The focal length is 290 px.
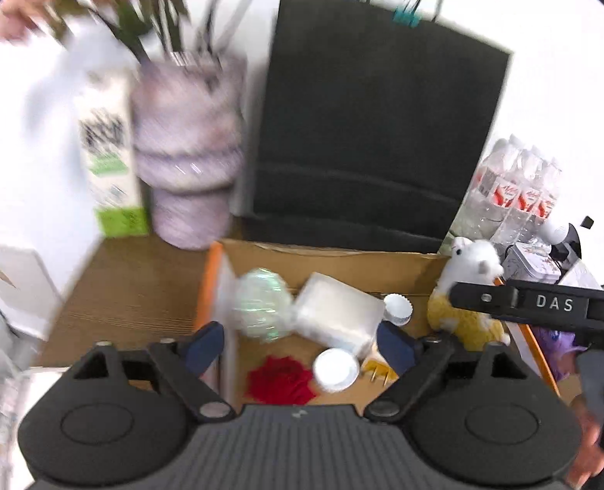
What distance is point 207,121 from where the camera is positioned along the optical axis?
0.25m

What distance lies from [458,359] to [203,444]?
79 millimetres

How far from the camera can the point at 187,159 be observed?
269 mm

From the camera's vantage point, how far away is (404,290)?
0.33 meters

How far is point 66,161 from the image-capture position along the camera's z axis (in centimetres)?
36.2

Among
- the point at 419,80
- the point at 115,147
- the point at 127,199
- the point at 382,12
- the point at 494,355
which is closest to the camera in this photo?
the point at 494,355

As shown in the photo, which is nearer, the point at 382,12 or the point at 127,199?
the point at 382,12

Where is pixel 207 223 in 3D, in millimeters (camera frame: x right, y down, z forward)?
(-116, -26, 343)

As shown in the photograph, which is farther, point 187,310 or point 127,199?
point 127,199

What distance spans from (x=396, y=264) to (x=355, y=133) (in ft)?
0.48

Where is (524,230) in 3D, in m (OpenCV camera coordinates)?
(0.420, -0.030, 0.426)

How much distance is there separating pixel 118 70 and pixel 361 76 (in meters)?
0.27

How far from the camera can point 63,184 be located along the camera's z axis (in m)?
0.39

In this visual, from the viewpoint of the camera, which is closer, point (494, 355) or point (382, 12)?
point (494, 355)

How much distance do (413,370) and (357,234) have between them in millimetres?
280

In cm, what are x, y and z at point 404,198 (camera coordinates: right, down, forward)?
(11.8, -5.4, 31.8)

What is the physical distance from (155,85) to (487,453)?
316 millimetres

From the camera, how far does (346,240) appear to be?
353 millimetres

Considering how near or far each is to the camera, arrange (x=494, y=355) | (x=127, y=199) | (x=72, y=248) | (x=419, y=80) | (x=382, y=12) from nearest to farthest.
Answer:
(x=494, y=355)
(x=382, y=12)
(x=419, y=80)
(x=127, y=199)
(x=72, y=248)

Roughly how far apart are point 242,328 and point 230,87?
22.9 cm

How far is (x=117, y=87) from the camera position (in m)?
0.24

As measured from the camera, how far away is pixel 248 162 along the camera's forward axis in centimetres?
33.2

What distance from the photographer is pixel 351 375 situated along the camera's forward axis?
0.24m
